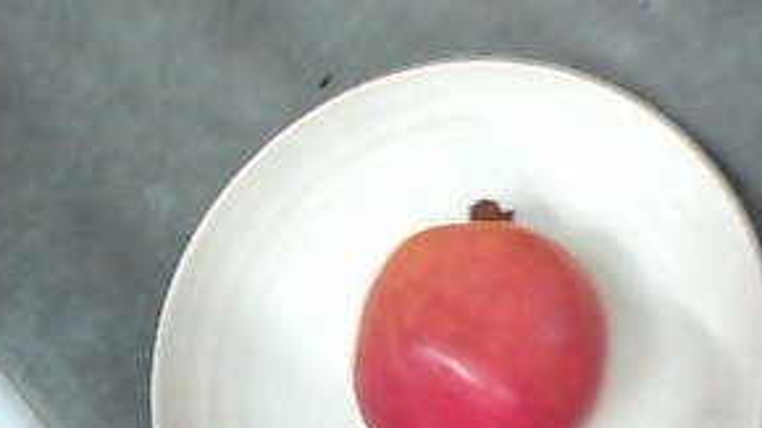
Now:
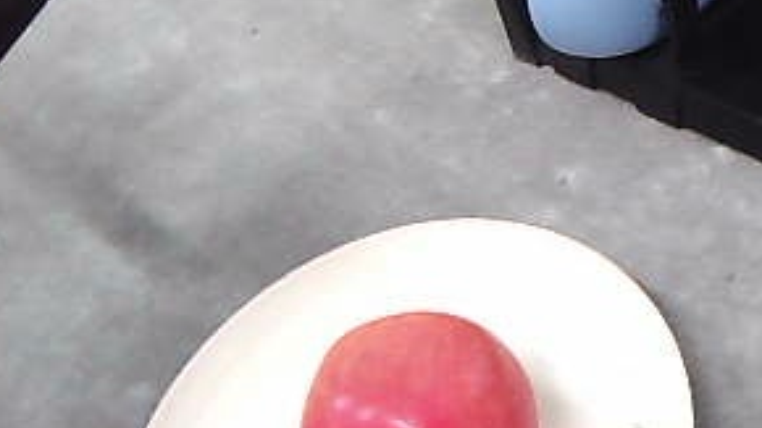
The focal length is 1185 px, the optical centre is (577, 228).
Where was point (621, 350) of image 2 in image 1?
[699, 257]
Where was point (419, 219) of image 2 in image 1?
[474, 24]
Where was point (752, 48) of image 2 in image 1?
out of view
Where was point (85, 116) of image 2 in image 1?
out of view
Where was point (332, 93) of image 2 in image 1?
out of view
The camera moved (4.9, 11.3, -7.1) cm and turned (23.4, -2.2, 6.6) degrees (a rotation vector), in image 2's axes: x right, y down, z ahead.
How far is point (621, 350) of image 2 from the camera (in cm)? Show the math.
In image 1: (699, 257)
Lens distortion: small
Without the rotation = (699, 257) rotated by (-23.4, 2.2, -6.6) degrees = (793, 756)
Disparity in y = 756 - 350 = 406 px
Pixels from centre = 756 - 228 = 528 px
Depth = (focal length * move down - pixels from centre * move ahead) / disparity = (1185 * 11.3 - 528 * (-7.1)) / 406 = (13390.5 - (-3748.8)) / 406 = 17139.3 / 406 = 42.2 cm
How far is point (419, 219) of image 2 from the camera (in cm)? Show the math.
In image 1: (474, 24)
Lens distortion: small
Without the rotation = (474, 24) rotated by (-23.4, 2.2, -6.6) degrees = (524, 525)
Disparity in y = 525 - 219 = 306 px
Pixels from centre = 525 - 228 = 297 px
Depth = (focal length * move down - pixels from centre * move ahead) / disparity = (1185 * 11.3 - 297 * (-7.1)) / 306 = (13390.5 - (-2108.7)) / 306 = 15499.2 / 306 = 50.7 cm
